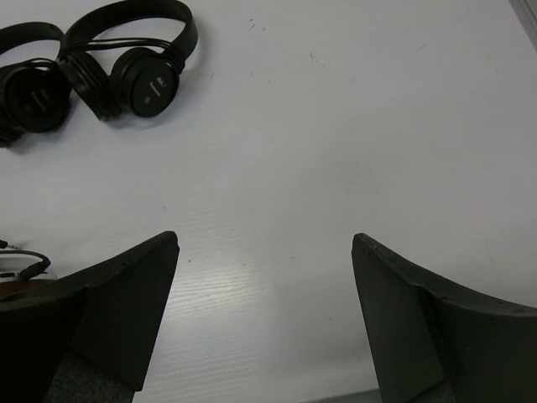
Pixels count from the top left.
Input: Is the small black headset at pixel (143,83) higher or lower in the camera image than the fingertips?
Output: Higher
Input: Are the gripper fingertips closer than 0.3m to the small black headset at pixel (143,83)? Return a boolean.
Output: True
